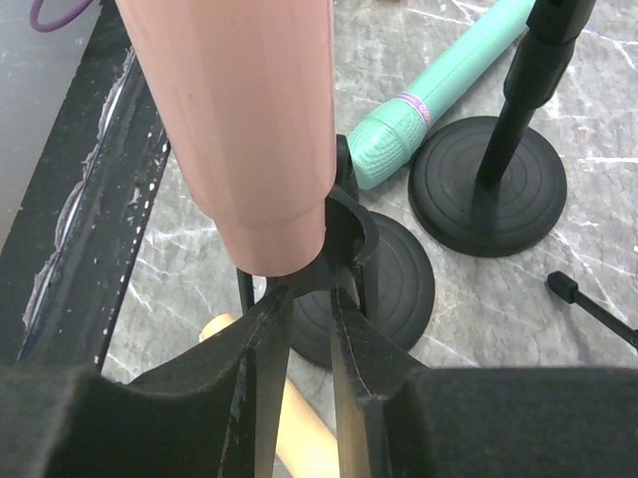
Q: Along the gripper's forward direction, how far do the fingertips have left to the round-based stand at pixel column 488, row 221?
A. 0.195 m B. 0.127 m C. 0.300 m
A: B
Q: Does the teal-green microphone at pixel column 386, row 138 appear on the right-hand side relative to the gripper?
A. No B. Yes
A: B
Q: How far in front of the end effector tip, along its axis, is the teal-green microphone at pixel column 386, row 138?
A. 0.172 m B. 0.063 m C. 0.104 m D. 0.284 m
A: A
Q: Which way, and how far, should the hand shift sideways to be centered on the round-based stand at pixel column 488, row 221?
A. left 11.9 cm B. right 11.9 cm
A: B
